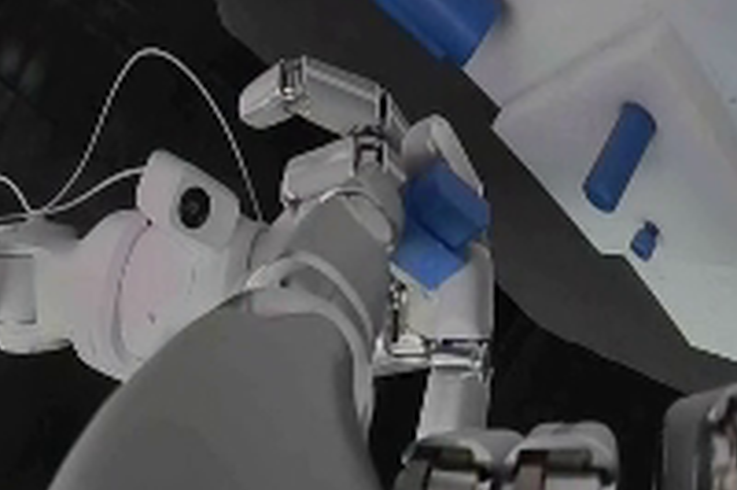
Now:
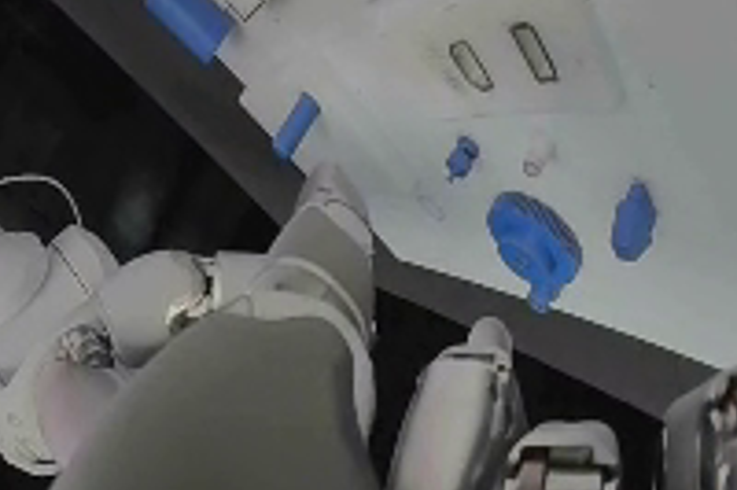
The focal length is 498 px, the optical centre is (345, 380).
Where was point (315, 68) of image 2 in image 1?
[656, 58]
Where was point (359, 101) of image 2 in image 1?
[729, 115]
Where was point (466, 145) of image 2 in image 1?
out of view
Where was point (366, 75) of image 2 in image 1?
out of view
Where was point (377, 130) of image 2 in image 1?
out of view
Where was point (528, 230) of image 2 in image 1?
out of view
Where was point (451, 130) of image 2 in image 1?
out of view
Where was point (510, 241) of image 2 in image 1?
out of view
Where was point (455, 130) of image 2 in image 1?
out of view
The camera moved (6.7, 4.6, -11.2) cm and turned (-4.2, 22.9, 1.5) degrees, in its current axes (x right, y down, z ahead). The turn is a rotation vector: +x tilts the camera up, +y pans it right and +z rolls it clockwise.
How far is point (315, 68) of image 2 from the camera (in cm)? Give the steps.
Match in image 1: (656, 58)
Lens distortion: too large to triangulate
Estimated depth ≈ 28.3 cm
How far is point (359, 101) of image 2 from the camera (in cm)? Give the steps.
Match in image 1: (729, 115)
Lens distortion: too large to triangulate
Estimated depth ≈ 28.9 cm
